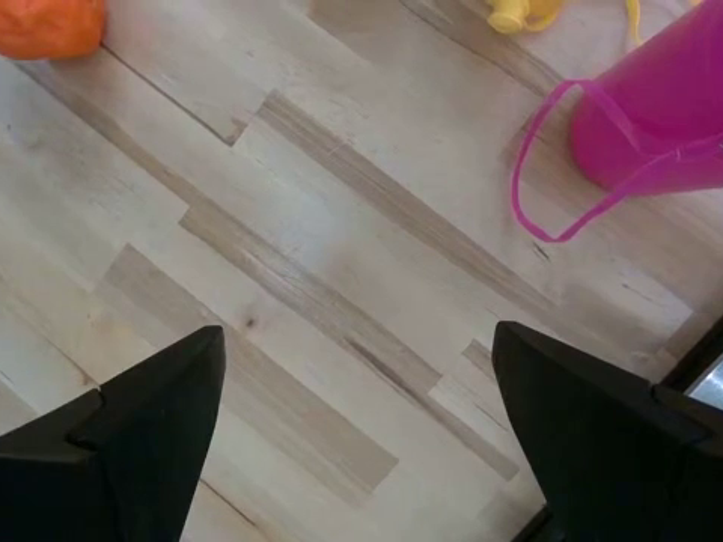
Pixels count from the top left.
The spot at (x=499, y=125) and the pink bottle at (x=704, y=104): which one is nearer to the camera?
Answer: That would be the pink bottle at (x=704, y=104).
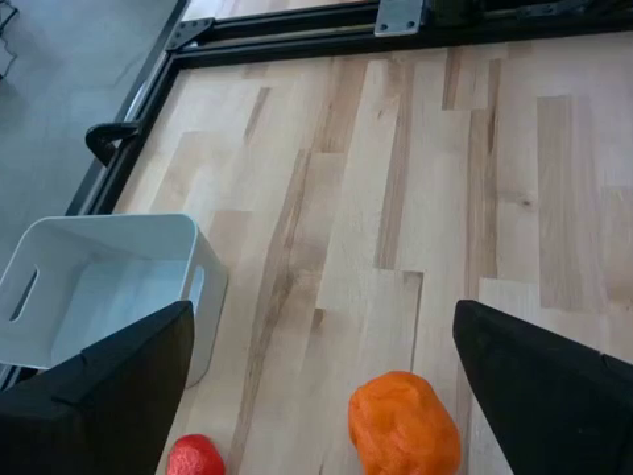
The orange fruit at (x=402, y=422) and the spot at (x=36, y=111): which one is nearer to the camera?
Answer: That would be the orange fruit at (x=402, y=422).
